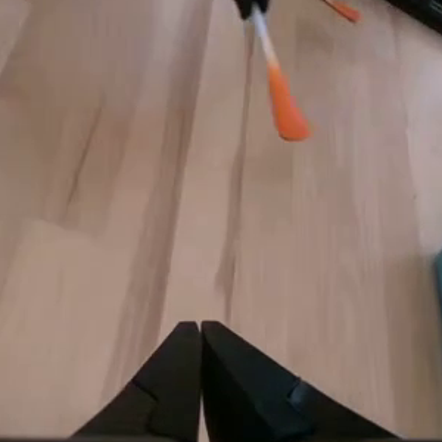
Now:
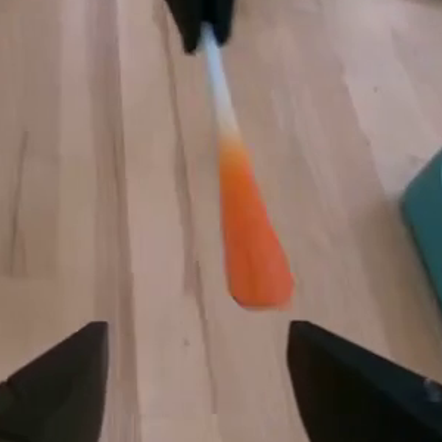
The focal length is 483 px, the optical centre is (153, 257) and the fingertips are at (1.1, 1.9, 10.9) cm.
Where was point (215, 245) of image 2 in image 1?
[254, 256]
